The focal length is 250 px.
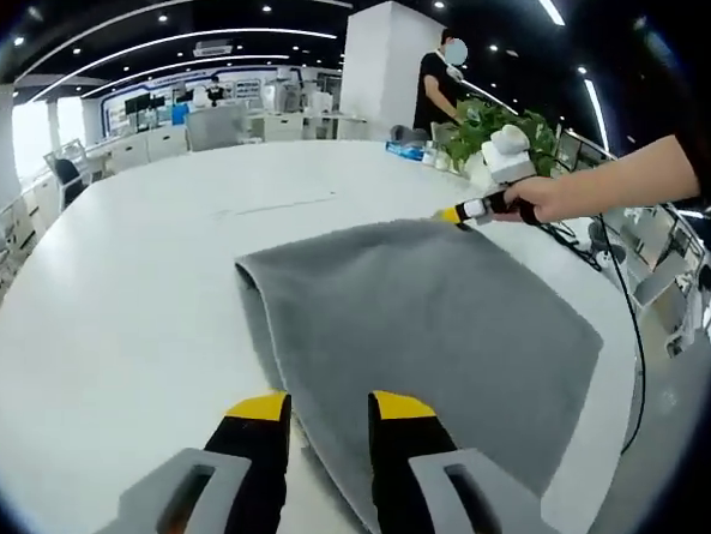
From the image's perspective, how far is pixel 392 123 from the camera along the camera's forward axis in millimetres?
2788

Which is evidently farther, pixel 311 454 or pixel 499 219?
pixel 499 219

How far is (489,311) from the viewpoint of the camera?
24.7 cm

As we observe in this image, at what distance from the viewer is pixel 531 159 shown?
26.1 centimetres

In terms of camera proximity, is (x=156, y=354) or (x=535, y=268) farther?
(x=535, y=268)

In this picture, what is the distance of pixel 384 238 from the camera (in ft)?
1.01

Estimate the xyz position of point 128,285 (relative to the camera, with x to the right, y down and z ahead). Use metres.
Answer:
(-0.250, 0.016, 0.198)

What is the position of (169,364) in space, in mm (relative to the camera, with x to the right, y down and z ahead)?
(-142, 73, 146)

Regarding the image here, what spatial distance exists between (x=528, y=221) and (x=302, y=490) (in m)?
0.39

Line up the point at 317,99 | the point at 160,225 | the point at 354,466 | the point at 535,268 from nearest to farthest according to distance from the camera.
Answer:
the point at 354,466 < the point at 160,225 < the point at 535,268 < the point at 317,99

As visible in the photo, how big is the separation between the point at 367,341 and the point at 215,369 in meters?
0.12

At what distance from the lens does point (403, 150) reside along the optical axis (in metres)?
0.85

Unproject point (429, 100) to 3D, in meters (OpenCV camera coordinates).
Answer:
(0.457, -1.000, 1.239)

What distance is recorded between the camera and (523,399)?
162 millimetres

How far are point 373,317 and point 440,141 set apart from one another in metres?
0.71

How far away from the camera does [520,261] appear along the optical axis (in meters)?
0.36

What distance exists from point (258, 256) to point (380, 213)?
22.5 cm

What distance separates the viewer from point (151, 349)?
151 mm

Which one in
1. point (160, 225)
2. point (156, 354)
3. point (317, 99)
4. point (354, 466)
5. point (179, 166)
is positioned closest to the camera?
point (354, 466)

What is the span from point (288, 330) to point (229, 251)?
14.3 cm

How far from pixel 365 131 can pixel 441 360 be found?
10.791 feet

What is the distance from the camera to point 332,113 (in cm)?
267.8
